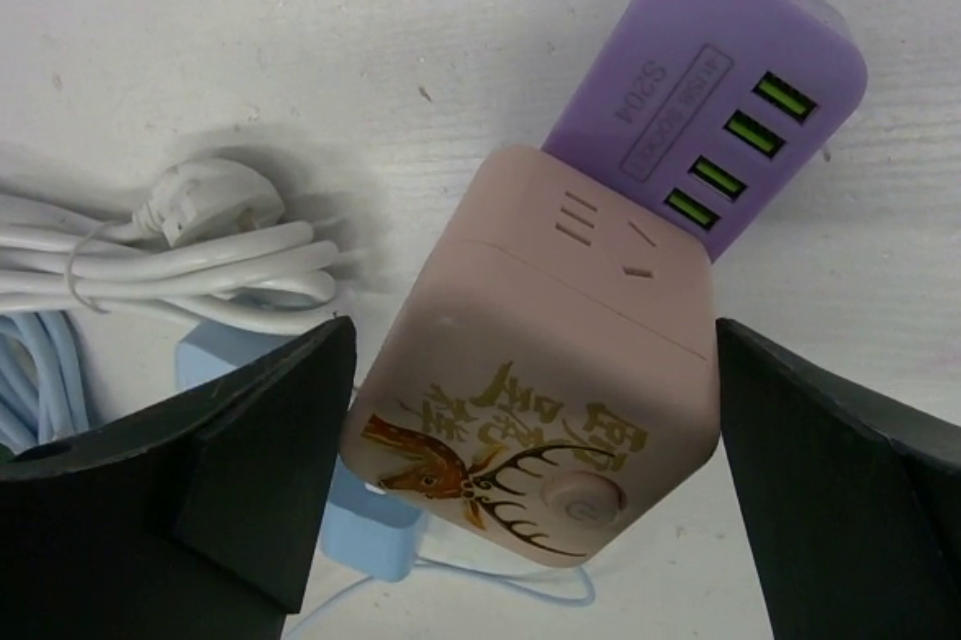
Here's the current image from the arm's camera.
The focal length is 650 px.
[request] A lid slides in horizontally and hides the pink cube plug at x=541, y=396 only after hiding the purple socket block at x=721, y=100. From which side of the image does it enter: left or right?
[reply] Right
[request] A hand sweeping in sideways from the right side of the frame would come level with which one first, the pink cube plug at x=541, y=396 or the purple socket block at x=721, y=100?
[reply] The purple socket block
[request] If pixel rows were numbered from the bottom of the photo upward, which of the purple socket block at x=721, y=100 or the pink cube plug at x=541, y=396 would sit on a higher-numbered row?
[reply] The purple socket block
